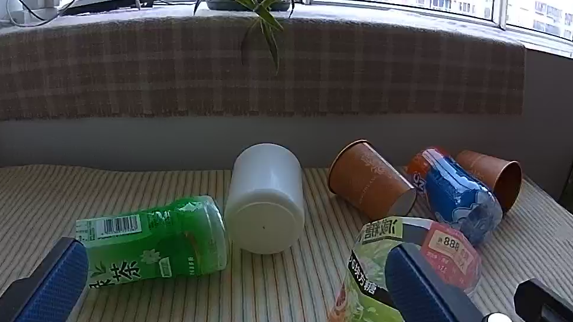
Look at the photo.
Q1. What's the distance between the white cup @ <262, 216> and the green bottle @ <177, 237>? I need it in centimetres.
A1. 7.7 centimetres

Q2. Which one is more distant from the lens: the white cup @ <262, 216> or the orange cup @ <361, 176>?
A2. the orange cup

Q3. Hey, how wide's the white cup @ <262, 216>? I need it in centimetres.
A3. 6.8 centimetres

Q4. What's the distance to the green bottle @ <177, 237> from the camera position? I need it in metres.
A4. 0.266 metres

